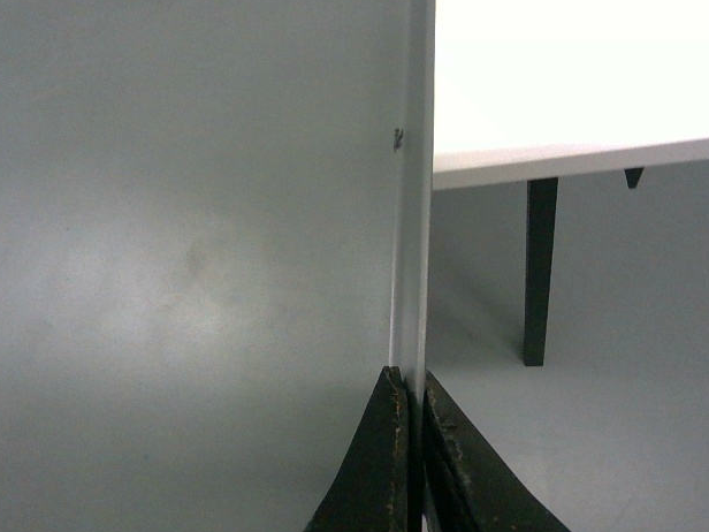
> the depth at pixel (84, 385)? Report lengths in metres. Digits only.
0.125
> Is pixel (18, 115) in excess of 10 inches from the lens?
No
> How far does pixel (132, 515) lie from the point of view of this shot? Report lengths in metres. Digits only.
0.113
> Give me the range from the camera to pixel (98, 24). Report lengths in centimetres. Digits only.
16.3
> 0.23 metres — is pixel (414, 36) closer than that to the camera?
Yes
